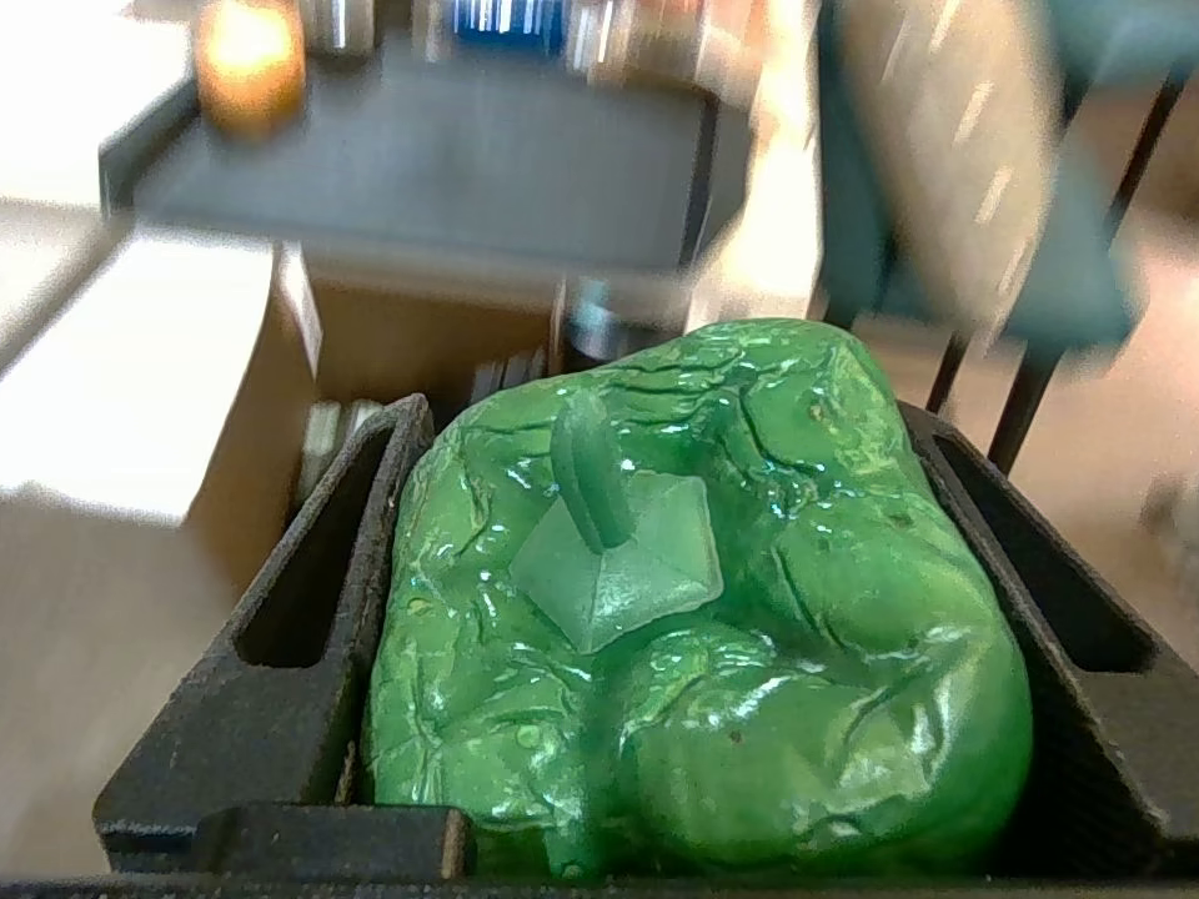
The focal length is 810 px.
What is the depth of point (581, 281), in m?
0.489
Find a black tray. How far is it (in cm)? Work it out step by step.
Position in the image: (466, 157)
Opposite edges: (131, 124), (745, 174)
Span in pixels = √((745 - 131)² + (174 - 124)²) = 616 px
Real span ≈ 42.1 cm
Depth = focal length · real span / span in pixels = 810 · 42.1 / 616 = 55.4 cm
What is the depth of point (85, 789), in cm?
104.9
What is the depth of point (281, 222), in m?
0.512
